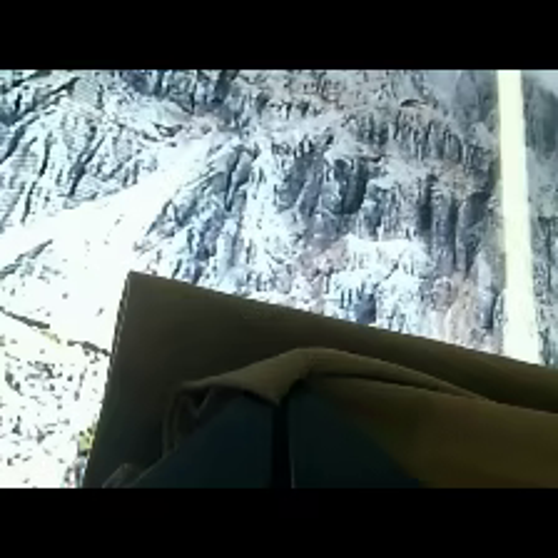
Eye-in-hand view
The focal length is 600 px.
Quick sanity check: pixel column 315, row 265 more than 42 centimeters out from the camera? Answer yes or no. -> No.
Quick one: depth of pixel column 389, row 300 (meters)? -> 0.27 meters.
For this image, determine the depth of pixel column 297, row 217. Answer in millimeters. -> 265 millimeters.
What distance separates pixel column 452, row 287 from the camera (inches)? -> 11 inches.
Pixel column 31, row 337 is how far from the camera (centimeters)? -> 21 centimeters.
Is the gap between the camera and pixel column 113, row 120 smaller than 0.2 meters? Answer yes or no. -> No.
